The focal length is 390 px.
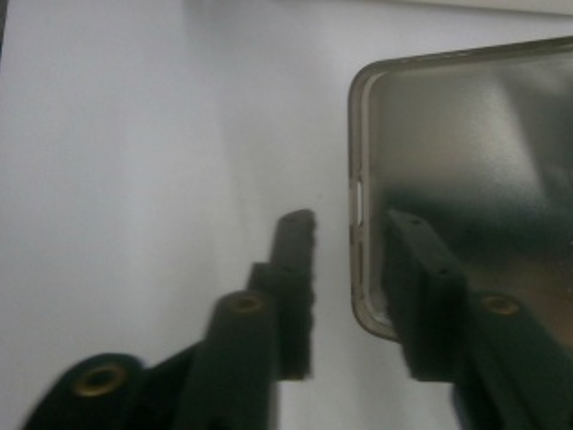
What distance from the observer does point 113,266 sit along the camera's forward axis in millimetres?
168

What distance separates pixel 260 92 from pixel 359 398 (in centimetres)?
15.6

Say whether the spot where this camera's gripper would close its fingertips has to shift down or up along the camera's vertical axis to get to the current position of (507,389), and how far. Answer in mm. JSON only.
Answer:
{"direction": "down", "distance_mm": 18}

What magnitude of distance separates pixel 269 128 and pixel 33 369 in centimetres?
14.3

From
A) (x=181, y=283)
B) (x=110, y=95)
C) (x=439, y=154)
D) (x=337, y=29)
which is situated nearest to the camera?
(x=439, y=154)

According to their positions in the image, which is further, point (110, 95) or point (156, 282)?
point (110, 95)

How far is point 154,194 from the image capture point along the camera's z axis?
181 mm

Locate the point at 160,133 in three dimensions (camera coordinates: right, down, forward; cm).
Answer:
(-6.0, -3.9, 19.1)

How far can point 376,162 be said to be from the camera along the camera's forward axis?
160 millimetres

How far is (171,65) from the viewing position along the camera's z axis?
0.672 feet

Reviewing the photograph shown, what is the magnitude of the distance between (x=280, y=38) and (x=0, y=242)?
0.17 meters

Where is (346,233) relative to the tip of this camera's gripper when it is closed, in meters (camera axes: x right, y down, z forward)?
(0.013, 0.003, 0.077)

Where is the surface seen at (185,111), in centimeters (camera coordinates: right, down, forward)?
(-5.0, -5.1, 19.7)

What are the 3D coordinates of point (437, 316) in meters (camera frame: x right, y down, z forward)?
(0.030, 0.020, 0.075)

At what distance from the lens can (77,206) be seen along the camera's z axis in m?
0.17

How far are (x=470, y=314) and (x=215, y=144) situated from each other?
0.15 m

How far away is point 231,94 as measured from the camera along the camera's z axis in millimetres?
205

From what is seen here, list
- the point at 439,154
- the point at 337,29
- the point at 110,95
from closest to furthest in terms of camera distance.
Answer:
the point at 439,154
the point at 110,95
the point at 337,29

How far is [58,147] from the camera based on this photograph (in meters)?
0.18

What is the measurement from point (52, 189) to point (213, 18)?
12.4cm

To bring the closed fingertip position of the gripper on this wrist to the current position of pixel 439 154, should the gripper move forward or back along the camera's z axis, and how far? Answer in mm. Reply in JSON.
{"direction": "forward", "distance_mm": 37}

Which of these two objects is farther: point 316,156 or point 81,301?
point 316,156

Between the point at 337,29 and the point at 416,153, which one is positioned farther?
the point at 337,29

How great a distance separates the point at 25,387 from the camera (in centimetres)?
14.9

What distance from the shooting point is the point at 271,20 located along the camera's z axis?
226 millimetres

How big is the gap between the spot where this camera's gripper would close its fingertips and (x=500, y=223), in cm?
6.5
